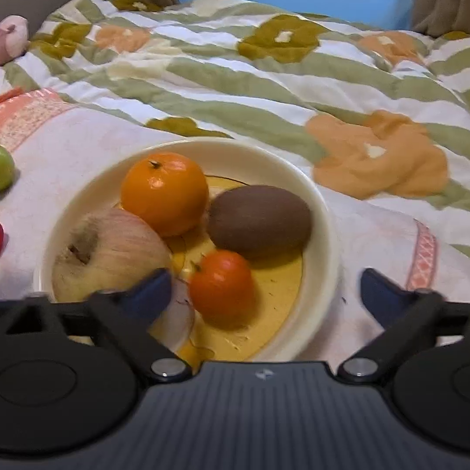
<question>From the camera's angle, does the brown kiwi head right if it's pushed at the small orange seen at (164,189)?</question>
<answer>no</answer>
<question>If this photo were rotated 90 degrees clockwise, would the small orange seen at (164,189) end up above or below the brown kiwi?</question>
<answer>above</answer>
